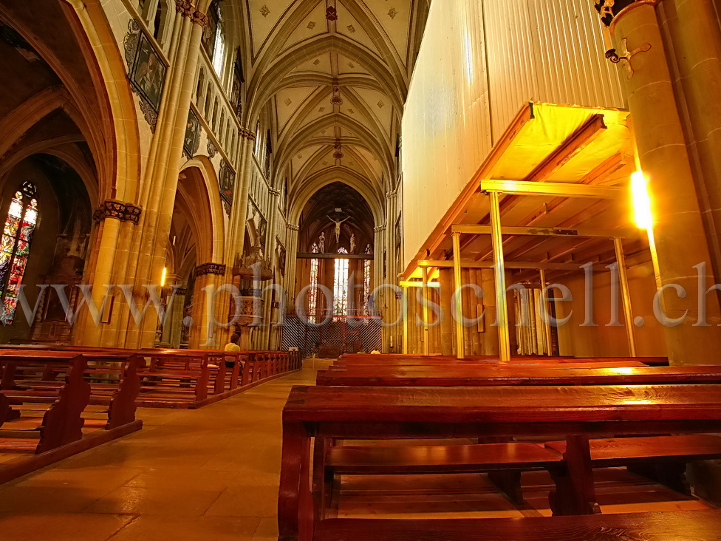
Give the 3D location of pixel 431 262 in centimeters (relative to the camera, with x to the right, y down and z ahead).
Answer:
(116, -14, 590)

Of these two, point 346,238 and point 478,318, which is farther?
point 346,238

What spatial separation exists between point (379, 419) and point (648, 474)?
6.17ft

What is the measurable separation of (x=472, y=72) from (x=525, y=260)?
3561 millimetres

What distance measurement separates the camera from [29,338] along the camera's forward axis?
11301 mm

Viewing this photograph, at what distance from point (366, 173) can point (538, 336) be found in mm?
16680

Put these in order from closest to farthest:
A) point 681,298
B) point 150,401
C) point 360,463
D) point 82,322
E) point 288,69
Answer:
point 360,463
point 681,298
point 150,401
point 82,322
point 288,69

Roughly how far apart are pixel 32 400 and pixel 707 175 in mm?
4632

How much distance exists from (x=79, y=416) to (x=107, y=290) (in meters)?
4.55

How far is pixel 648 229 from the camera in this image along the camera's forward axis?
2.35 m

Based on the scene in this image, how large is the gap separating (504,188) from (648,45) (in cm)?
131

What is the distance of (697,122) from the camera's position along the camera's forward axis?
7.11 ft

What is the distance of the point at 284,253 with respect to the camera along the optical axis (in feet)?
69.6

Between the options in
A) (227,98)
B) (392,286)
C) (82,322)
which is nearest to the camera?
(82,322)

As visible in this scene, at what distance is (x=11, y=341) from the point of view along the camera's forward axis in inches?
397

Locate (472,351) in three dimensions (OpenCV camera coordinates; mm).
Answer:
(2076, 1497, 6703)

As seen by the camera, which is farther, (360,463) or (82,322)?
(82,322)

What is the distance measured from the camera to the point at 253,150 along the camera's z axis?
13813mm

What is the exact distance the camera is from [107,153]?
7.01 meters

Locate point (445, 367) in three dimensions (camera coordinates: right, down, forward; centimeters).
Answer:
(47, 54, 200)

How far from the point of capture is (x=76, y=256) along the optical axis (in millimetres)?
12347

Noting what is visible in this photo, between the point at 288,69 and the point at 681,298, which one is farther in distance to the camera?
the point at 288,69

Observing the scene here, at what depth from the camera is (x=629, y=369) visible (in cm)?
165
